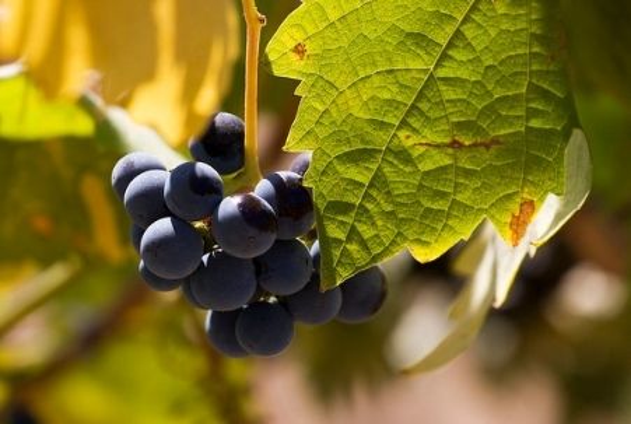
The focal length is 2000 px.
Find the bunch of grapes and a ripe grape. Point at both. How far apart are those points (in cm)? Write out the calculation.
Bunch of grapes: pixel (235, 244), depth ≈ 42.4 cm
Ripe grape: pixel (223, 281), depth ≈ 43.1 cm
Gap in the image plane ≈ 0.9 cm
Depth gap = 43.1 - 42.4 = 0.7 cm
Distance = sqrt(gap in the image plane^2 + depth gap^2) = sqrt(0.9^2 + 0.7^2) = 1.1 cm
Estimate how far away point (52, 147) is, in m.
0.586
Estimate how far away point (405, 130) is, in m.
0.442
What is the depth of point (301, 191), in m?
0.438
